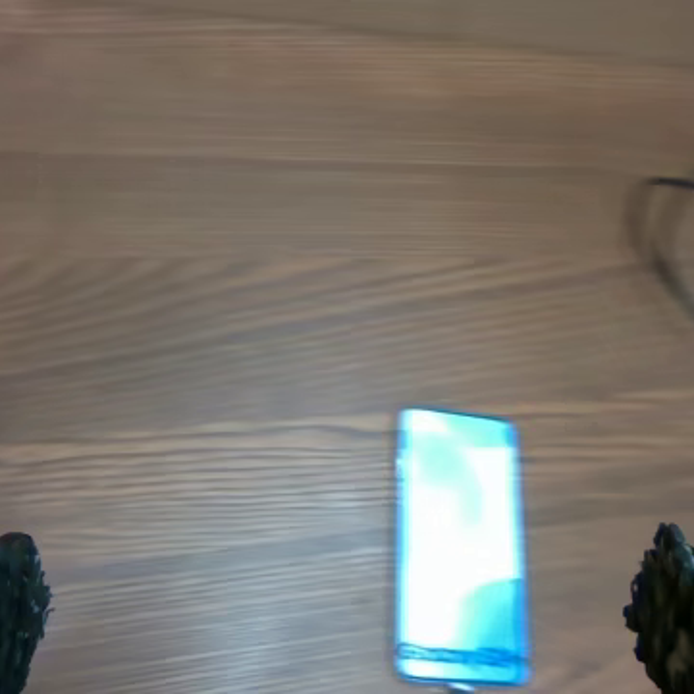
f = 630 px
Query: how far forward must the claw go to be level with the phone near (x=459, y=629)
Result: 17.5 cm.
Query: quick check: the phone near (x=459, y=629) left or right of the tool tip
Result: Right.
